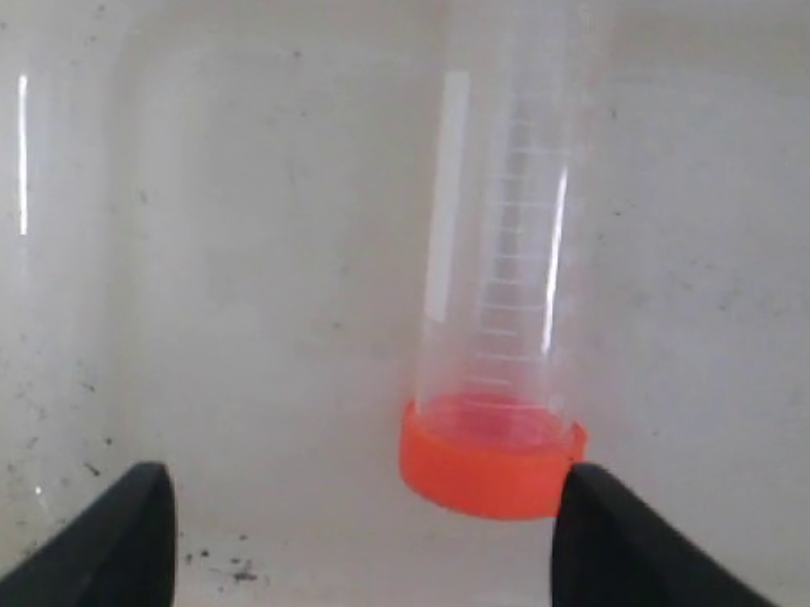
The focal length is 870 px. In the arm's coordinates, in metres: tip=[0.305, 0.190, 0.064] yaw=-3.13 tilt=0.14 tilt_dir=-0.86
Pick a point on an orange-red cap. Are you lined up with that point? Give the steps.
Orange-red cap: at (475, 475)
Going straight down, the gripper lands at: (392, 377)
Error right in the picture ≈ 0.017 m
Error up in the picture ≈ -0.010 m
Picture right, in the arm's axes = (cos(yaw), sin(yaw)) = (cos(-3.13), sin(-3.13)) = (-1.000, -0.012)
Picture up, in the arm's axes = (-sin(yaw), cos(yaw)) = (0.012, -1.000)
Move = error right × picture right + error up × picture up = 0.017 × (-1.000, -0.012) + (-0.010) × (0.012, -1.000) = (-0.017, 0.010) m
New position = tip + move = (0.305, 0.190) + (-0.017, 0.010) = (0.288, 0.200) m
Distance to move = √((-0.017)² + 0.010²) = 0.01972 m
Lined up (within 0.02 m)? 0.01972 < 0.02, so yes
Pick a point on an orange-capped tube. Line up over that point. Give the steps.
Orange-capped tube: at (491, 440)
Going straight down, the gripper lands at: (392, 377)
Error right in the picture ≈ 0.021 m
Error up in the picture ≈ -0.008 m
Picture right, in the arm's axes = (cos(yaw), sin(yaw)) = (cos(-3.13), sin(-3.13)) = (-1.000, -0.012)
Picture up, in the arm's axes = (-sin(yaw), cos(yaw)) = (0.012, -1.000)
Move = error right × picture right + error up × picture up = 0.021 × (-1.000, -0.012) + (-0.008) × (0.012, -1.000) = (-0.021, 0.008) m
New position = tip + move = (0.305, 0.190) + (-0.021, 0.008) = (0.284, 0.198) m
Distance to move = √((-0.021)² + 0.008²) = 0.022 m
Lined up already (within 0.02 m)? 0.022 ≥ 0.02, so no
